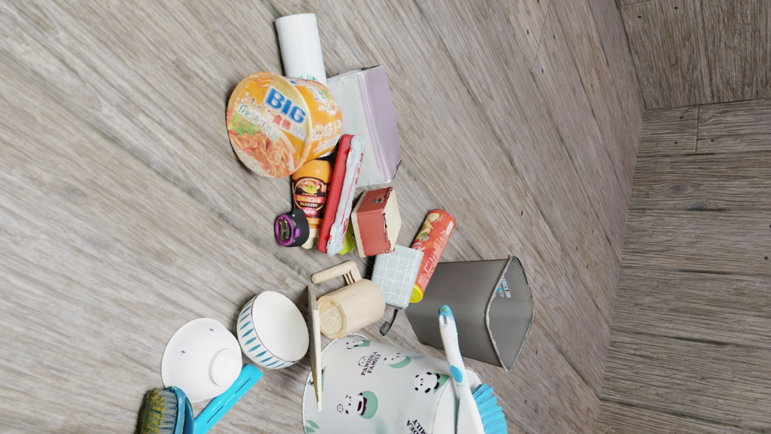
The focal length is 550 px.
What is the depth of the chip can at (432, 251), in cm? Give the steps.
Edges: (449, 213), (409, 302)
Actual size across the view ≈ 21.1 cm
Size in the image = sqrt((449 - 409)^2 + (302 - 213)^2) = 98 px
Depth = focal length * actual size / size in the image = 550 * 21.1 / 98 = 118.4 cm
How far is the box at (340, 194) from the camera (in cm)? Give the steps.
Edges: (354, 135), (329, 254)
Actual size across the view ≈ 20.1 cm
Size in the image = sqrt((354 - 329)^2 + (254 - 135)^2) = 122 px
Depth = focal length * actual size / size in the image = 550 * 20.1 / 122 = 90.6 cm
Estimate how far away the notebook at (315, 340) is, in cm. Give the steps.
Edges: (312, 285), (318, 410)
Actual size across the view ≈ 19.6 cm
Size in the image = sqrt((318 - 312)^2 + (410 - 285)^2) = 125 px
Depth = focal length * actual size / size in the image = 550 * 19.6 / 125 = 86.2 cm
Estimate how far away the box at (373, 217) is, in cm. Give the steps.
Edges: (370, 190), (383, 253)
Actual size across the view ≈ 11.8 cm
Size in the image = sqrt((383 - 370)^2 + (253 - 190)^2) = 64 px
Depth = focal length * actual size / size in the image = 550 * 11.8 / 64 = 101.4 cm
